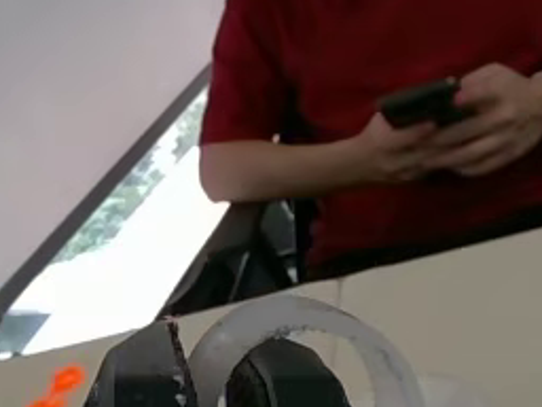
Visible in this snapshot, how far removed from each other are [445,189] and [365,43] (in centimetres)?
19.3

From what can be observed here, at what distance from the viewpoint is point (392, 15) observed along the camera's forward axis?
1.01m

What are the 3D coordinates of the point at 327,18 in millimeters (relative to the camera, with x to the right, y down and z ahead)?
(61, -216, 1029)

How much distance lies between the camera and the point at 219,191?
3.671 ft

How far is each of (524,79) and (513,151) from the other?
0.237ft

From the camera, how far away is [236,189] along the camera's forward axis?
3.615 ft

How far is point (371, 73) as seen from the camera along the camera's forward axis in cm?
101.1

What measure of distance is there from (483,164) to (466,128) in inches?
1.90

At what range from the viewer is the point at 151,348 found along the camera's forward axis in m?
0.09

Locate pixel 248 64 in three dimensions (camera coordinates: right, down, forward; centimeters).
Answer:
(-3.1, -17.1, 106.9)

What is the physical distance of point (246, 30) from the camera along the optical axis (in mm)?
1067

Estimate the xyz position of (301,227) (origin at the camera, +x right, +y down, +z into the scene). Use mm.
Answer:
(38, 34, 1159)

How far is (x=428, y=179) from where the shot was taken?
976mm

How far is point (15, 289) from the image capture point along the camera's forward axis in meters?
1.01

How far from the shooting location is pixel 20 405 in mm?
611
